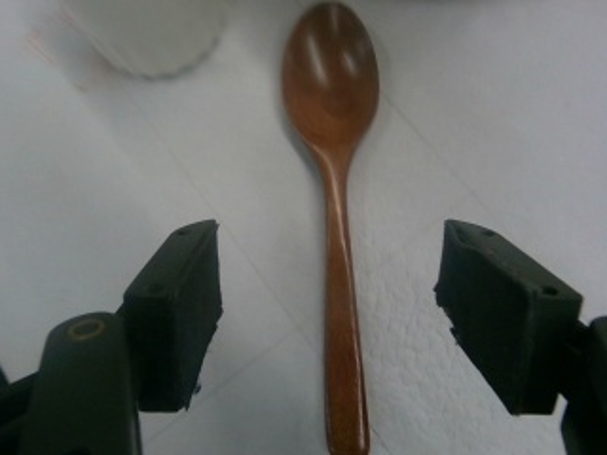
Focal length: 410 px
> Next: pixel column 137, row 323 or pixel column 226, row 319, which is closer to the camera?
pixel column 137, row 323
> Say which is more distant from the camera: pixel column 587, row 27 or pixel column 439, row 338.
pixel column 587, row 27
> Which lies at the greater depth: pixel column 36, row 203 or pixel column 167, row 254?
pixel column 36, row 203
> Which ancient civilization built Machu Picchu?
Machu Picchu was built by the Inca civilization.
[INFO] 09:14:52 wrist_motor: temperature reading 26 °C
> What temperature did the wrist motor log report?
The log reported a wrist motor temperature of 26 °C.
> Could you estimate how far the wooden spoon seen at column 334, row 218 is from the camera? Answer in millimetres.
roughly 172 millimeters
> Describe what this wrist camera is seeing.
A glossy brown wooden spoon lies on a white surface, between the two dark fingers of a gripper. Part of a white object with a ribbed edge is visible at the upper left. The picture is slightly blurry and has a cool tint.
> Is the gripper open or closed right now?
It is open.
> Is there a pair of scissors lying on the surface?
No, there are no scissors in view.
